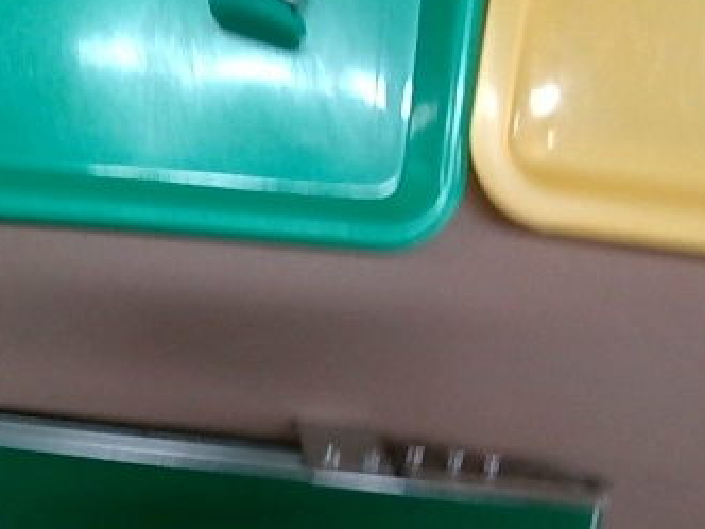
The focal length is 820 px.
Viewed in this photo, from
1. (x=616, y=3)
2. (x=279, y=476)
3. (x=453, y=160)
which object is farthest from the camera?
(x=616, y=3)

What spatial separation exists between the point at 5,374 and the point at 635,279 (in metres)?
0.276

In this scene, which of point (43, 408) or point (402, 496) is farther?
point (43, 408)

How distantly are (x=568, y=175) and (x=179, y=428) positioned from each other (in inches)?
7.75

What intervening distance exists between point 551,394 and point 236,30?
204 millimetres

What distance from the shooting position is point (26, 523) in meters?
0.280

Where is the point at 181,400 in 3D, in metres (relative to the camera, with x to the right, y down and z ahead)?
(-0.075, 0.060, 0.352)

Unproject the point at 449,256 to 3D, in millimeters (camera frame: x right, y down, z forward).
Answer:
(40, -3, 358)

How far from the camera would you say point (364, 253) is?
355mm

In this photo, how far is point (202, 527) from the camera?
0.286m

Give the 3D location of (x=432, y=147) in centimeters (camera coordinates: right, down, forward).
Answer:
(3.1, -4.6, 34.2)

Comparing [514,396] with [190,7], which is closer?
[190,7]

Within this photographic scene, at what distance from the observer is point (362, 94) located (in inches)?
13.76

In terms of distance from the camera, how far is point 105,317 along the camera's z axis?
34.6 centimetres

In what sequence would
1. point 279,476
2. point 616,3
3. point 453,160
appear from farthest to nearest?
point 616,3
point 453,160
point 279,476

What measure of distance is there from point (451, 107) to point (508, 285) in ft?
0.264

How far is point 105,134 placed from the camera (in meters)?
0.339

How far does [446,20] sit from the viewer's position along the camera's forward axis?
339 mm

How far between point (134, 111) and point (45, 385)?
0.407 ft

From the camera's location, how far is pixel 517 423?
1.203 ft

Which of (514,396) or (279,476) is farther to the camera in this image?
(514,396)

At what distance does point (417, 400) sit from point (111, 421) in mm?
135

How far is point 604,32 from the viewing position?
358 millimetres
